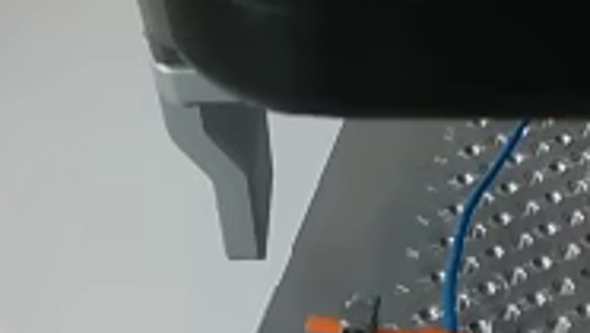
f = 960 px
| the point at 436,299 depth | 0.38 m |
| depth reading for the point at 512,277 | 0.39 m |
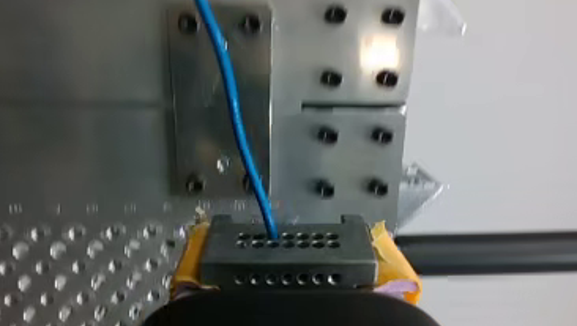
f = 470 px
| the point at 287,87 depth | 0.25 m |
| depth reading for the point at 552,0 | 0.28 m |
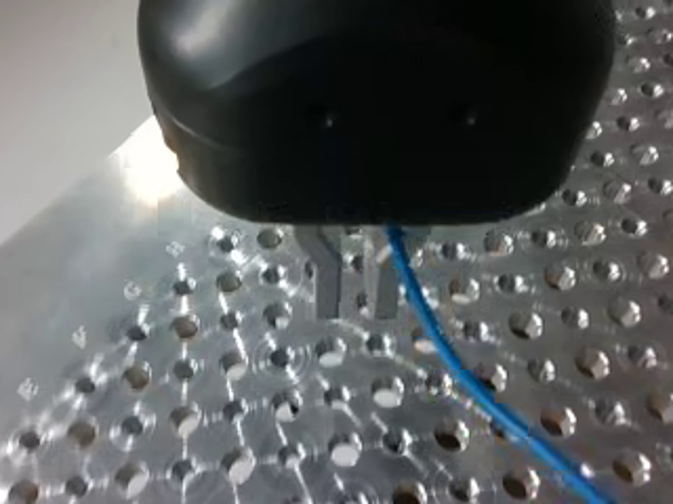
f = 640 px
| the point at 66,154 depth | 0.24 m |
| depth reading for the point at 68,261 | 0.21 m |
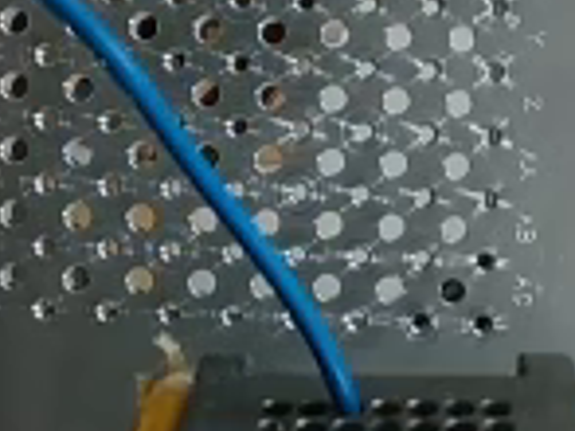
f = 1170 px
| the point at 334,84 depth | 0.37 m |
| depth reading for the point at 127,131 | 0.37 m |
